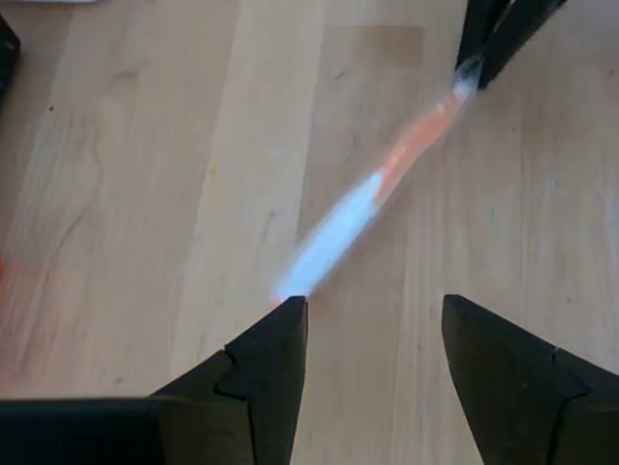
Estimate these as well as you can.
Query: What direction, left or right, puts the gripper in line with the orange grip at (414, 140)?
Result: Should be right.
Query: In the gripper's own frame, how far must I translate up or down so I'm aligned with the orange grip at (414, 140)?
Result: Shift 3.2 cm up.
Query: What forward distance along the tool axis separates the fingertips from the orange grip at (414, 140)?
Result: Roughly 9.1 cm.
